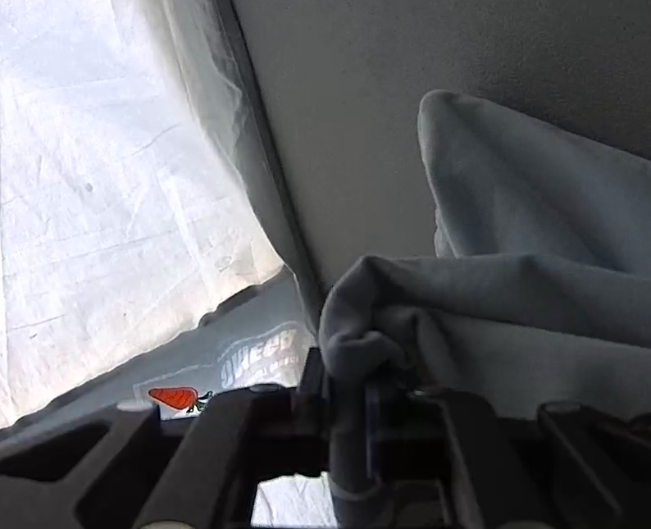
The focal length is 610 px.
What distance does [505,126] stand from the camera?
7.12 inches

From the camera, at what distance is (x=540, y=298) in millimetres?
152

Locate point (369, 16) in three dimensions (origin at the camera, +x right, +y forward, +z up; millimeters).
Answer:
(19, 260, 112)

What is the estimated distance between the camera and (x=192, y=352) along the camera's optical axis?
0.54 meters

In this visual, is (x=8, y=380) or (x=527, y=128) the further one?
(x=8, y=380)

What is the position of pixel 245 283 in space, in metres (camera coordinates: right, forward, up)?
(-0.071, 0.538, -0.017)

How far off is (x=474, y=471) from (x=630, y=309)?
93 millimetres

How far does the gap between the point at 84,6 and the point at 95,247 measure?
0.18m

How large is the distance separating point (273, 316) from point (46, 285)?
0.22 m

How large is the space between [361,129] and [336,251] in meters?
0.16

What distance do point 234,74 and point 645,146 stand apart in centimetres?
33.1

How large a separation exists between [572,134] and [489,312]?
0.253 ft

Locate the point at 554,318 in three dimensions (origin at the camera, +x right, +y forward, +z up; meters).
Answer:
(0.060, 0.151, -0.015)

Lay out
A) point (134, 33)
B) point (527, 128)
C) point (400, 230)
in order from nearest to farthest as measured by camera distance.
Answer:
point (527, 128), point (400, 230), point (134, 33)

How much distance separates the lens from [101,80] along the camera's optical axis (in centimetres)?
39.8

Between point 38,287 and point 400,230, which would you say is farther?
point 38,287

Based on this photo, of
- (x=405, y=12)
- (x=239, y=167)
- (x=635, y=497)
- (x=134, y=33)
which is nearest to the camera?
(x=635, y=497)

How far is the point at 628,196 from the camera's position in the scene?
6.48 inches

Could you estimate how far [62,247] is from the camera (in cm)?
42.9

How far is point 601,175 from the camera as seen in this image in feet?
0.56

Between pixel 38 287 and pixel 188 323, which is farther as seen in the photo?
pixel 188 323

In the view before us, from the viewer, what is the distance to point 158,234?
468mm

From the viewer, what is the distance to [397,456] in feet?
0.32
